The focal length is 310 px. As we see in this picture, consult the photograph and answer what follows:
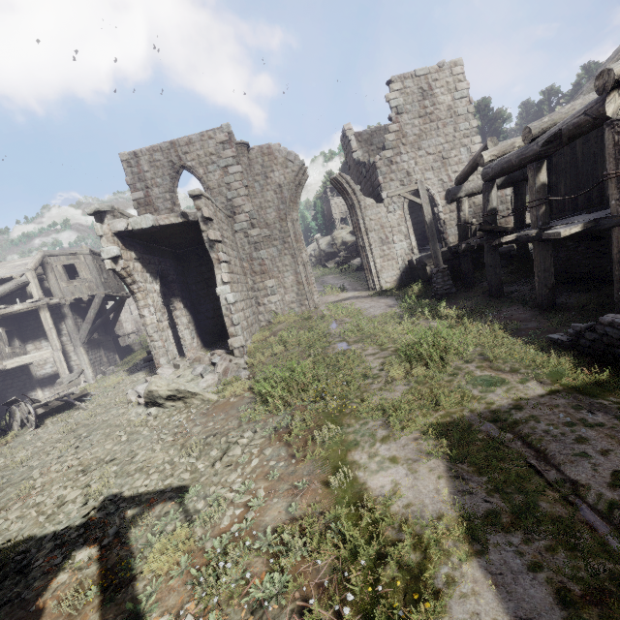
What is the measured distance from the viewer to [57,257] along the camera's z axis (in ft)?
61.5

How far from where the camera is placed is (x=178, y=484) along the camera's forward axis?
5379 mm

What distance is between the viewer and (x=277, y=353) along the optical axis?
34.8 feet

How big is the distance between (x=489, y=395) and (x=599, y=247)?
7.42m

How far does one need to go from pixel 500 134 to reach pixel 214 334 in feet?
167

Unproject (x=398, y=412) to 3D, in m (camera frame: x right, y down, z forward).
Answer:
(1.59, 1.84, 5.57)

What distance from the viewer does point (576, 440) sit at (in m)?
3.91

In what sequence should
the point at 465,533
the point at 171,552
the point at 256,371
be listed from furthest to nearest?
the point at 256,371 > the point at 171,552 > the point at 465,533

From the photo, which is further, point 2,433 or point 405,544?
point 2,433

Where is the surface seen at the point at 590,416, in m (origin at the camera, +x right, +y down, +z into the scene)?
(3.81, 1.44, 4.21)

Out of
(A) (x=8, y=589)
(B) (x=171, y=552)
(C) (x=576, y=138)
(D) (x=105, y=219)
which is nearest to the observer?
(B) (x=171, y=552)

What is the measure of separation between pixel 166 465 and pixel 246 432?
161 centimetres

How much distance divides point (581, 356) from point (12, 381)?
84.2 feet

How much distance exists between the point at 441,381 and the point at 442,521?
3291 mm

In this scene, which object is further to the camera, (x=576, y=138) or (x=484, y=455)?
(x=576, y=138)

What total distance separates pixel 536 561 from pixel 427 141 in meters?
18.9

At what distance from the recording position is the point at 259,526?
4055 mm

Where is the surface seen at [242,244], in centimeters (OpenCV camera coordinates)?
(-363, -352, 1670)

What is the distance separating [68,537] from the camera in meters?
4.86

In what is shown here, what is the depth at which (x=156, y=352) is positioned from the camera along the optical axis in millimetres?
12086

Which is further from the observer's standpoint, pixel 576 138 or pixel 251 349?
pixel 251 349

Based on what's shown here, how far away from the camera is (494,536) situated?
303 cm

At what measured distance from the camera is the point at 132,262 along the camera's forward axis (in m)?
11.8
